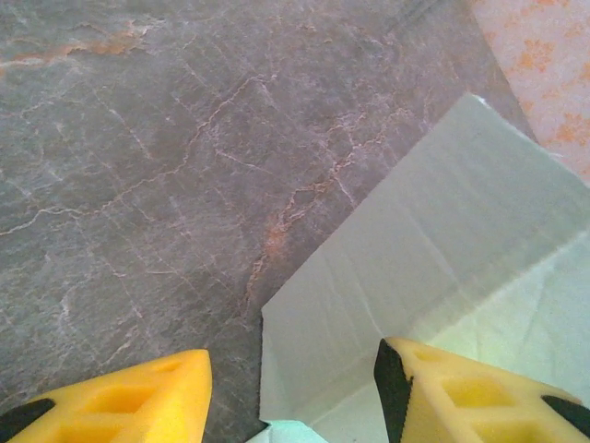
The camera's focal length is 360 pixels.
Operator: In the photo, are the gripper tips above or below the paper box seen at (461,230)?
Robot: Below.
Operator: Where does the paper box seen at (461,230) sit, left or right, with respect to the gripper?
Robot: Right.
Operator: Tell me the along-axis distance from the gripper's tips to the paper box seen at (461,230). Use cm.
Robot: 0.7 cm.
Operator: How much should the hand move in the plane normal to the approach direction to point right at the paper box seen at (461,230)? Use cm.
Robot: Right 3.9 cm; up 3.3 cm.
